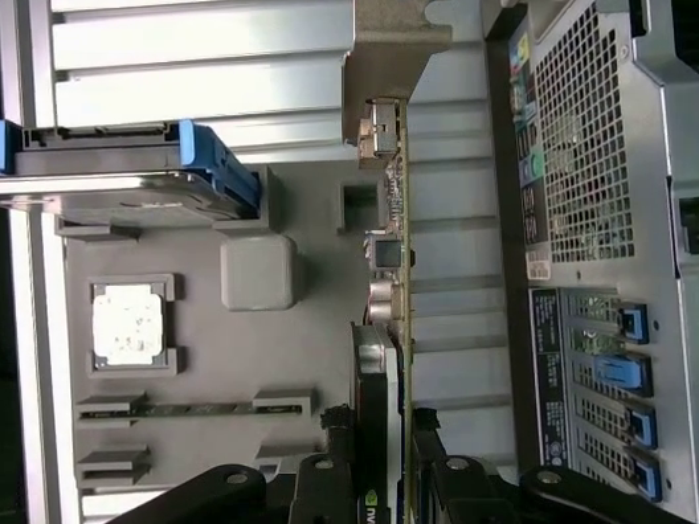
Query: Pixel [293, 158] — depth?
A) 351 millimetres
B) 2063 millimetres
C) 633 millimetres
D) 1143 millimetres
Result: A) 351 millimetres
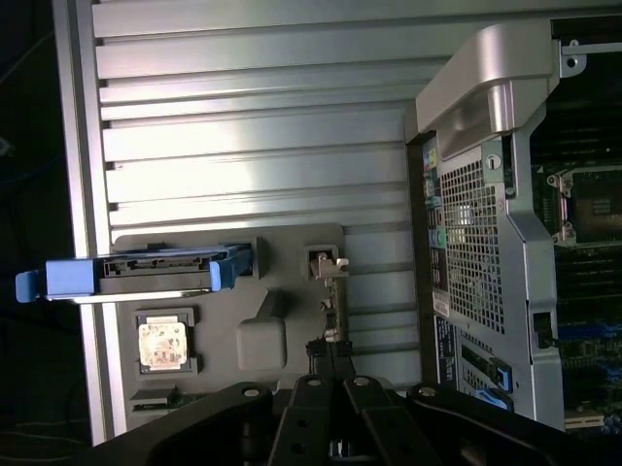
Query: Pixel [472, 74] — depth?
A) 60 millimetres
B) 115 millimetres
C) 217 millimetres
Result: C) 217 millimetres
